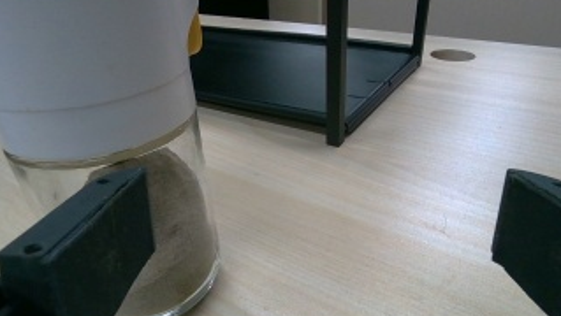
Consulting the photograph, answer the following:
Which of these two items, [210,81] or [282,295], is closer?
[282,295]

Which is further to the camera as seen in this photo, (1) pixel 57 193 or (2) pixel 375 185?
(2) pixel 375 185

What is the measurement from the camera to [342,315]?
140 mm

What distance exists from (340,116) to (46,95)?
176 mm

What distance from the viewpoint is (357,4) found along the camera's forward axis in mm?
1570

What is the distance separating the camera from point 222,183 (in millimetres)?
216

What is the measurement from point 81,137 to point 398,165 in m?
0.177

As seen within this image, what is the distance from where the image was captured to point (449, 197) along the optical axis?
195 mm

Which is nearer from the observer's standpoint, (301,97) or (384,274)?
(384,274)

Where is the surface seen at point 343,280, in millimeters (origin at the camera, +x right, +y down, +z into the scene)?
(26, 50, 155)

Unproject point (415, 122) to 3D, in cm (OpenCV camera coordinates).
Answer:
(9.5, -2.5, 26.5)

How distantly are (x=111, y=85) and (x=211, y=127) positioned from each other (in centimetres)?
18.7

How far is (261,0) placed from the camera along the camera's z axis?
1.767 meters

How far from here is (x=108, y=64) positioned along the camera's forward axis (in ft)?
0.288

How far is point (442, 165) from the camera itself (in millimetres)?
221

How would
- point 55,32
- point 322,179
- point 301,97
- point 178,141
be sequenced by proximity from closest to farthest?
1. point 55,32
2. point 178,141
3. point 322,179
4. point 301,97

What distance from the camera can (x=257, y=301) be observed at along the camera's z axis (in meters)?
0.148

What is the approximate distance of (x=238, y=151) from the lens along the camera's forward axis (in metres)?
0.247

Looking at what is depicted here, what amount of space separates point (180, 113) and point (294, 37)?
376mm

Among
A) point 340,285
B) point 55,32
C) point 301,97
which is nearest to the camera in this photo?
point 55,32

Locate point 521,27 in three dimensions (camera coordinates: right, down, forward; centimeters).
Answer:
(80.1, -43.6, 124.9)

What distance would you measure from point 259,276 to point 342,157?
0.335 feet

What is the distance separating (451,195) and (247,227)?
106 millimetres
